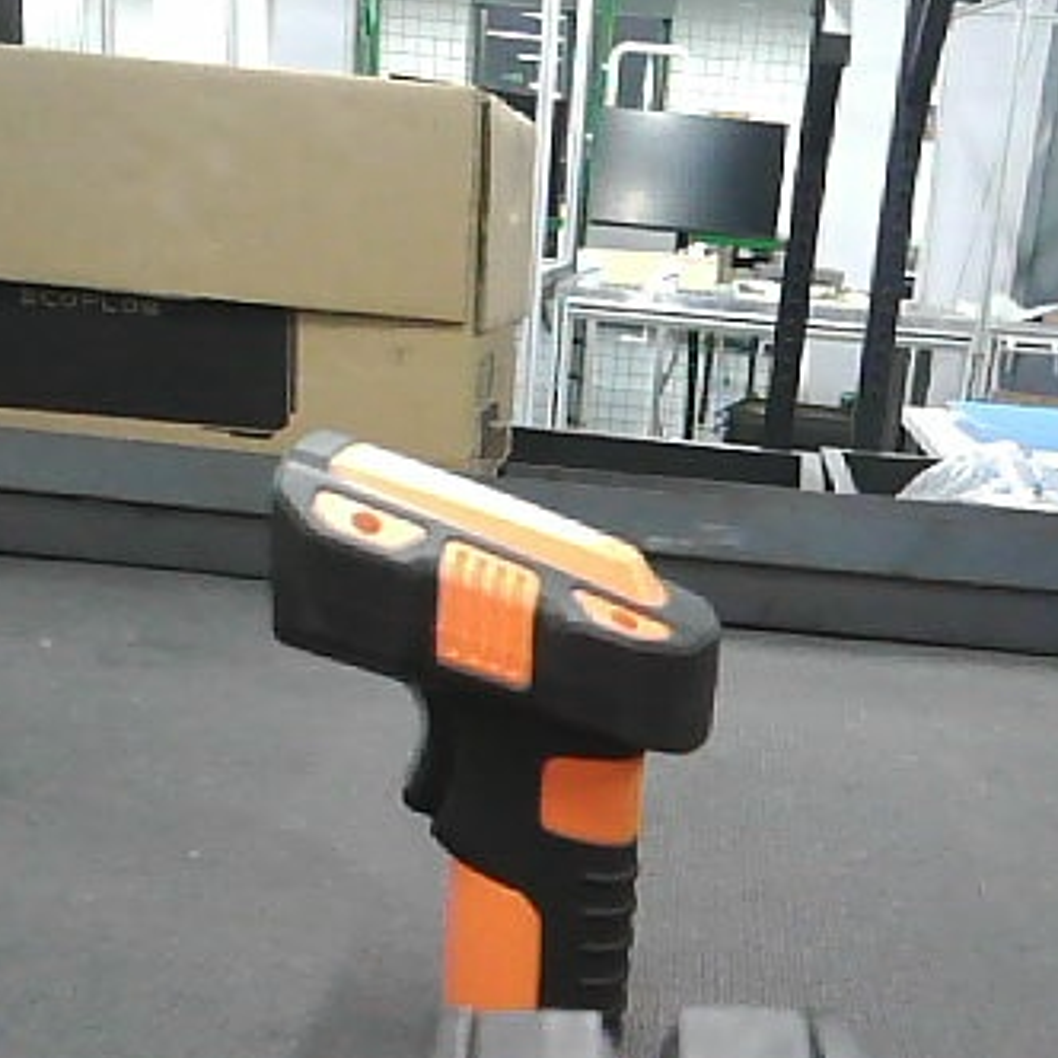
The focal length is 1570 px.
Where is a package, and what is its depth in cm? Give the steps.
Position in the image: (208, 256)
Endpoints: (79, 429), (112, 58)
Apparent span = √((112 - 79)² + (429 - 58)²) = 372 px
True span ≈ 21.4 cm
Depth = focal length · true span / apparent span = 1570 · 21.4 / 372 = 90.3 cm
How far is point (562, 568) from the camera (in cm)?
33.5
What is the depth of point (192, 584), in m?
0.935
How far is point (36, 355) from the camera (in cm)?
95.2
